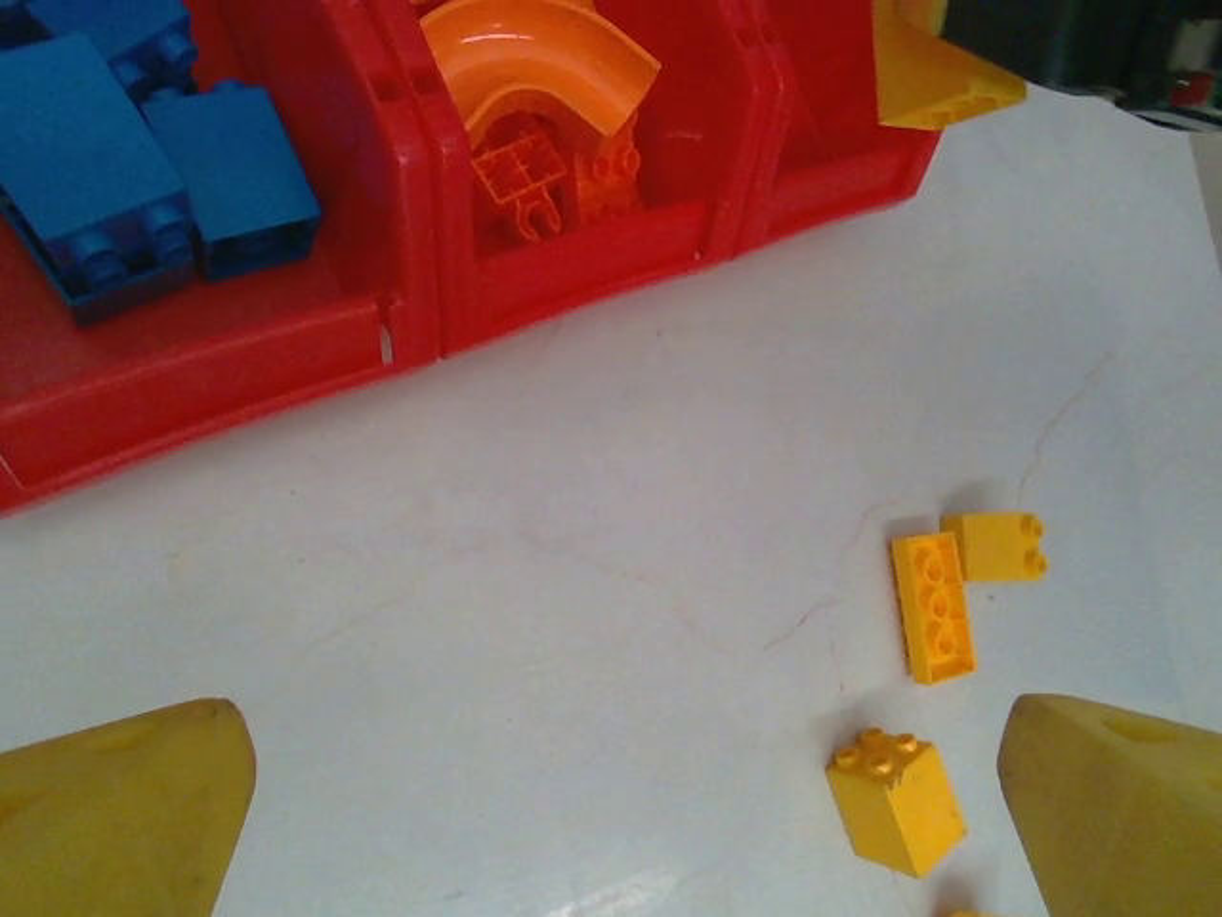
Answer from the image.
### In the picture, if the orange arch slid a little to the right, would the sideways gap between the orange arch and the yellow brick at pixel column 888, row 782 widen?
no

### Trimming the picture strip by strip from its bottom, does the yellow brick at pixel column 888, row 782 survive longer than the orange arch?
no

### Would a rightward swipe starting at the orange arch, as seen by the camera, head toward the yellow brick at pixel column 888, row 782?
yes

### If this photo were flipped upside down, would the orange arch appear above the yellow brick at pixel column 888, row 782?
no

